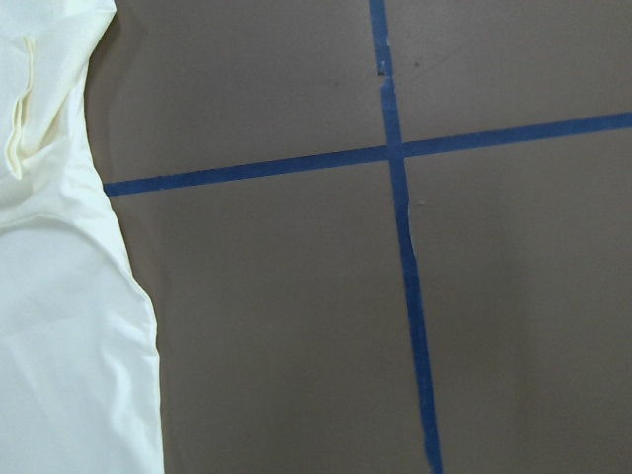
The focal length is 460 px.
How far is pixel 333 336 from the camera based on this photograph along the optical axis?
29.6 centimetres

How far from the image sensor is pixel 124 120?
1.081 feet

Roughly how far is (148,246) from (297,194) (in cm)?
11.1

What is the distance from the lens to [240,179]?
1.028 feet

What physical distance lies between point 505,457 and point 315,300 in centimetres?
14.9

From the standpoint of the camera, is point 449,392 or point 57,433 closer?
point 449,392

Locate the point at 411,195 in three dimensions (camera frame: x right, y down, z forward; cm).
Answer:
(6.1, -2.6, 29.8)

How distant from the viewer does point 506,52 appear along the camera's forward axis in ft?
0.98

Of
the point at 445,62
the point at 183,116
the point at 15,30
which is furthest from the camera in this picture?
the point at 15,30

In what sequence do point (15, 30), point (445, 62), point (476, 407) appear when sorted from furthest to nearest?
point (15, 30) > point (445, 62) > point (476, 407)

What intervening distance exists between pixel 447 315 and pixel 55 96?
313 mm

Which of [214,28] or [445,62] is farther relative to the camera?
[214,28]

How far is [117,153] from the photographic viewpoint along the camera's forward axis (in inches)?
12.91

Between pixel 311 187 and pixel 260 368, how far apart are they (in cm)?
12.5

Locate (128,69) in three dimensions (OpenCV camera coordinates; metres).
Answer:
(-0.138, -0.121, 0.333)

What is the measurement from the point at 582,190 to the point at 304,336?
19.8cm

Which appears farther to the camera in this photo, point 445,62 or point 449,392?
point 445,62

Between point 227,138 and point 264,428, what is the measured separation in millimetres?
195

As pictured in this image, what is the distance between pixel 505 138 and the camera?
294mm

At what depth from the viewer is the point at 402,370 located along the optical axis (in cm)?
28.8

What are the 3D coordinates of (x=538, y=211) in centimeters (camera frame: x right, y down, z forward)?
(13.9, -1.5, 28.7)

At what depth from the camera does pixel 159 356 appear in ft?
1.01

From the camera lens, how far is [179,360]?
30.7 centimetres
